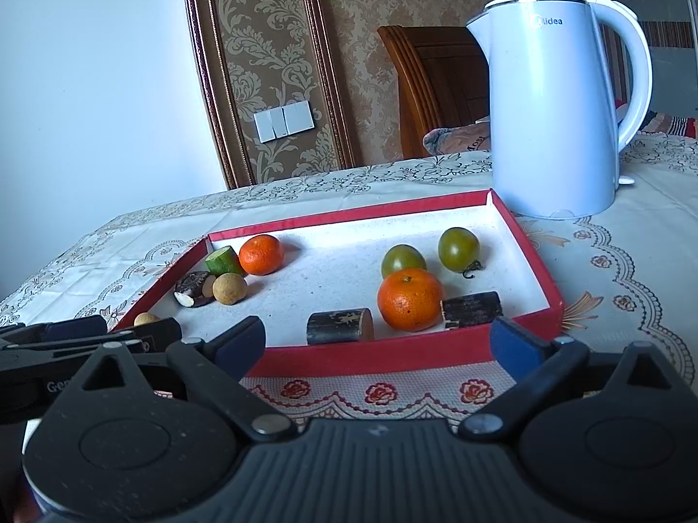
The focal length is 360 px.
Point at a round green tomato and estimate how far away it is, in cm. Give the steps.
Location: (459, 245)
Edges: (458, 227), (458, 272)
Size in the image = 272 − 227 = 45 px
Physical size ≈ 3.5 cm
Distance = focal length × physical size ÷ size in the image = 360 × 3.5 ÷ 45 = 28.0 cm
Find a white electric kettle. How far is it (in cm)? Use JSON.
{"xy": [556, 136], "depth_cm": 32.0}
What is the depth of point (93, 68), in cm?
74.0
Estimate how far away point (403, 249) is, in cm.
26.8
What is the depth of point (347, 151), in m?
1.170
